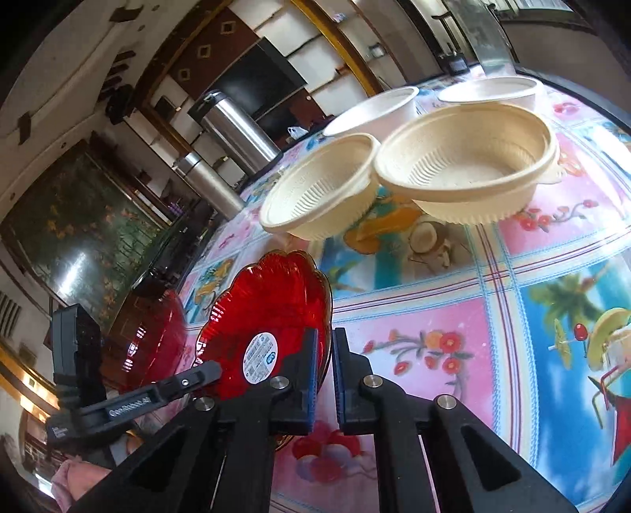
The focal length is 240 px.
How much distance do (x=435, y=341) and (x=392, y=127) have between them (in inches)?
9.60

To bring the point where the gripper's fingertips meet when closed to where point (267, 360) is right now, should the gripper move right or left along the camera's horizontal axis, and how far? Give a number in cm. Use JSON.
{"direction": "left", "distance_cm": 4.2}

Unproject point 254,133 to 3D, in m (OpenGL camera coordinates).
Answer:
(-0.188, 0.387, -0.583)

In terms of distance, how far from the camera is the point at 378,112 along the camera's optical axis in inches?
12.56

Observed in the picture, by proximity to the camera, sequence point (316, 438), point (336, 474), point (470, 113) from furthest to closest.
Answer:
point (470, 113) → point (316, 438) → point (336, 474)

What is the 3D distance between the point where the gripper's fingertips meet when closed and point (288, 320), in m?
0.052

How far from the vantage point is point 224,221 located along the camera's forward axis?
1.877 feet

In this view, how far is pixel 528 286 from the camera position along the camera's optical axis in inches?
3.85

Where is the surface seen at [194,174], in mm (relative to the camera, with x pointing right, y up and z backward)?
(-283, 215, -454)

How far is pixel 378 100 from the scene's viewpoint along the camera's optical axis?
0.313 metres

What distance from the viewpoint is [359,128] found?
0.242 meters

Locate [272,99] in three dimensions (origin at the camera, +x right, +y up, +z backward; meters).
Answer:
(-0.487, 1.702, -1.930)

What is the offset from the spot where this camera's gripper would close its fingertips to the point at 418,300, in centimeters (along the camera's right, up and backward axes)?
(5.8, 1.9, -1.1)

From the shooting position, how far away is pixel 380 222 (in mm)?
206

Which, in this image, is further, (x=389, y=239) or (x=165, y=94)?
(x=165, y=94)

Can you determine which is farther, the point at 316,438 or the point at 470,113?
the point at 470,113

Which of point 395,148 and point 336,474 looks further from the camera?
point 395,148

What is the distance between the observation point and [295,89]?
1834 millimetres

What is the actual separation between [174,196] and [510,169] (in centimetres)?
396.9

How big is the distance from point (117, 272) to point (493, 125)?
11.393 feet

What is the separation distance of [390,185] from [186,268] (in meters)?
0.529

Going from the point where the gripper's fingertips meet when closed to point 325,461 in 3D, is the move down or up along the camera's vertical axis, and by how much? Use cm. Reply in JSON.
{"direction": "down", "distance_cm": 7.0}

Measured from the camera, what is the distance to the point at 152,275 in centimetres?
147.9

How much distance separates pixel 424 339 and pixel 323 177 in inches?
9.25

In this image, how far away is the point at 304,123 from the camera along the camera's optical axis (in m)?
2.213

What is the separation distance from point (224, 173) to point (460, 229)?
3.275 metres

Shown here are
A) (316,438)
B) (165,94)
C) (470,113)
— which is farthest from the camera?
(165,94)
